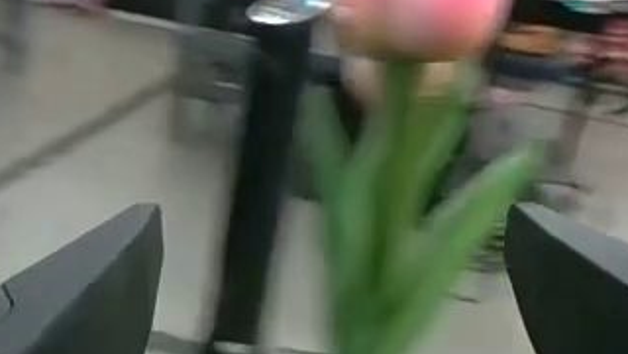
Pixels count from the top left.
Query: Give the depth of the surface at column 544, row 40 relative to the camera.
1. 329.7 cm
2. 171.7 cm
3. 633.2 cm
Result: 1.
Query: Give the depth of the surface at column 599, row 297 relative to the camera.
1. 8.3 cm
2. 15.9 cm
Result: 1.
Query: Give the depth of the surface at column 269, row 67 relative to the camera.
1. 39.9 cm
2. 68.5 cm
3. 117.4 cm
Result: 3.
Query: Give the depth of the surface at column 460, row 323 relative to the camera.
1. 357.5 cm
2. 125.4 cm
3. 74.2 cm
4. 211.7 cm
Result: 4.
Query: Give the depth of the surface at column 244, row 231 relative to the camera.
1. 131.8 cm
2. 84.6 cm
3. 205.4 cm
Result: 1.
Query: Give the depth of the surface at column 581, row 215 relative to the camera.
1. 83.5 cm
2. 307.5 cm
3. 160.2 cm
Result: 2.
